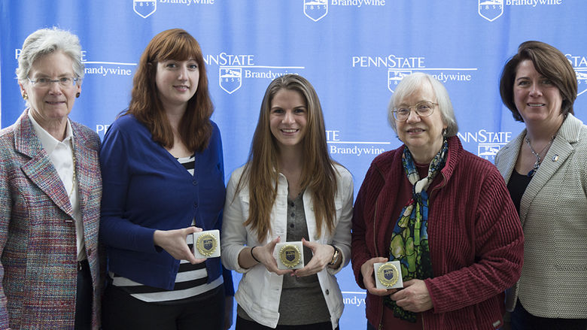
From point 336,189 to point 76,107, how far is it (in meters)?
2.50

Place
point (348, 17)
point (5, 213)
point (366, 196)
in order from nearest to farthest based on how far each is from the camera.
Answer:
point (5, 213) < point (366, 196) < point (348, 17)

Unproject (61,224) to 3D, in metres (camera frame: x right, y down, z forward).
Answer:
(-1.02, 0.26, 2.02)

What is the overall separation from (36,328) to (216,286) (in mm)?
826

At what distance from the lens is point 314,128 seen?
2.34 metres

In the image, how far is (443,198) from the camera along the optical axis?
1984 millimetres

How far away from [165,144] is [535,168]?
6.05 feet

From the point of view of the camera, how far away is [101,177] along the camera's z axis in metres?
2.26

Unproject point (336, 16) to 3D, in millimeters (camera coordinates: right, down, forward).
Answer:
(342, -1171, 3629)

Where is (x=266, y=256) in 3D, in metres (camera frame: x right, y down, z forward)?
(-0.12, 0.42, 2.11)

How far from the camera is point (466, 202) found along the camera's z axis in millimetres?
1953

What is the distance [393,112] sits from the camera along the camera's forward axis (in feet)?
7.11

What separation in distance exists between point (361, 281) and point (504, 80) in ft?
4.40

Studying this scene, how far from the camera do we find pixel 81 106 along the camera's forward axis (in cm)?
375

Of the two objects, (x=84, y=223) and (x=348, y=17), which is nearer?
(x=84, y=223)

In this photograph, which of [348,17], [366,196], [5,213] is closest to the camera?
[5,213]

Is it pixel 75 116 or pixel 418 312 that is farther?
pixel 75 116

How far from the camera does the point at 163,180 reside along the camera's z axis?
2215 millimetres

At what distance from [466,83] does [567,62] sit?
1.39m

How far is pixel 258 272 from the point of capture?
2.26m

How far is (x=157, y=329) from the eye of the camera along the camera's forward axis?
221 cm

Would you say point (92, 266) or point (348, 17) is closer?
point (92, 266)

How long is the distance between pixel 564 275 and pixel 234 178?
5.43 feet
